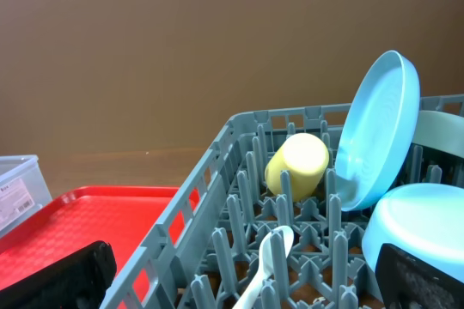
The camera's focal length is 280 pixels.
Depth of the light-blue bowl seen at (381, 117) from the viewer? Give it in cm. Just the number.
33.7
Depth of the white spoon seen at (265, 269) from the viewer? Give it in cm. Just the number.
27.1
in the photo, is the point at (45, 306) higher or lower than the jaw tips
Lower.
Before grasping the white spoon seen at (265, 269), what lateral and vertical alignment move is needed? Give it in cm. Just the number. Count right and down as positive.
2.1, 14.4
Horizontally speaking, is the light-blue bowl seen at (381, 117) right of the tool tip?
Yes.
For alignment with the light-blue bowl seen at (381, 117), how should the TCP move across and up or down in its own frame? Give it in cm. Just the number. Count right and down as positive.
16.7, 2.9
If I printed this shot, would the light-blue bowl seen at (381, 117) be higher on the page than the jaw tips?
Yes.
